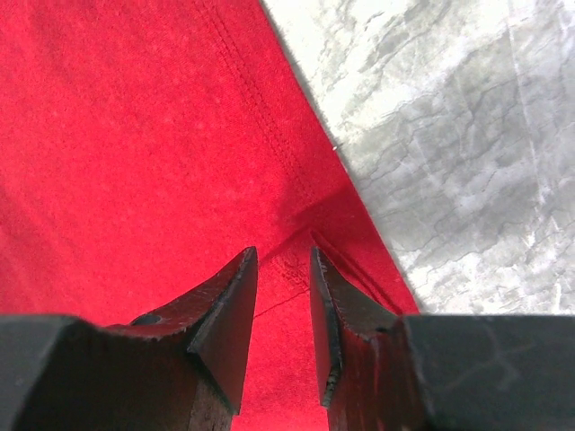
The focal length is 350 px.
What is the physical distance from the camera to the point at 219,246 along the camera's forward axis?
0.182 metres

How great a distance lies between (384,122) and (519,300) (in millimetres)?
96

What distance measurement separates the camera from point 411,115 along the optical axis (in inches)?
5.33

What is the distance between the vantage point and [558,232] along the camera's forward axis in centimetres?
13.5

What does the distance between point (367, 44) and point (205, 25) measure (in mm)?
66

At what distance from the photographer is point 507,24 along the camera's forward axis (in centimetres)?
11.6

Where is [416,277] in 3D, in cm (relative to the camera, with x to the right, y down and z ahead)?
(5.5, 2.9, 15.9)

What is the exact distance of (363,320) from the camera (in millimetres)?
76

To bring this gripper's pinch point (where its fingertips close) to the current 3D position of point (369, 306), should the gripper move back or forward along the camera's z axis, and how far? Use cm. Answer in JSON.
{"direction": "back", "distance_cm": 6.3}

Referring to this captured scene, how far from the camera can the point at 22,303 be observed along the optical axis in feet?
0.835

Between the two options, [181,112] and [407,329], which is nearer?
[407,329]

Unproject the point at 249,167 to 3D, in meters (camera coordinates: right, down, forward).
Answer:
(-0.021, -0.021, 0.161)

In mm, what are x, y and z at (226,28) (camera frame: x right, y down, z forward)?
(-27, -75, 141)

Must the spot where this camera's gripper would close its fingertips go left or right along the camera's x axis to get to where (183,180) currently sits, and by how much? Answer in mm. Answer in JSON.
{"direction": "left", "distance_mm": 50}

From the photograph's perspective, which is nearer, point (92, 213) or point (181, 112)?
point (181, 112)

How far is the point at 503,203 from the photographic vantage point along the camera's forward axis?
0.450 feet

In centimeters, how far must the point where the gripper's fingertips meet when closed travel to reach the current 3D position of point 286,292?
3.9

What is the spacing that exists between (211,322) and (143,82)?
5.06 inches

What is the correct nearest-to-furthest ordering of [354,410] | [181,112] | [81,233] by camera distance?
[354,410] < [181,112] < [81,233]

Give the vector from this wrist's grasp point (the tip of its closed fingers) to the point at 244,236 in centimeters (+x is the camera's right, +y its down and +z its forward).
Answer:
(-2.0, -0.7, 2.6)

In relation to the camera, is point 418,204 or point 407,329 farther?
point 418,204

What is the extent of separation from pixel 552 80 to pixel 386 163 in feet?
0.202

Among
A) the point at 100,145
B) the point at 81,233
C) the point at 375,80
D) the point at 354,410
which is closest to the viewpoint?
the point at 354,410

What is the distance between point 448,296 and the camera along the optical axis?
15.8 cm

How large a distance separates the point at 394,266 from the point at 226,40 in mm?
120

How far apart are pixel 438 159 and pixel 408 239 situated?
0.037m

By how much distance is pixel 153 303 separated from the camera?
0.213 metres
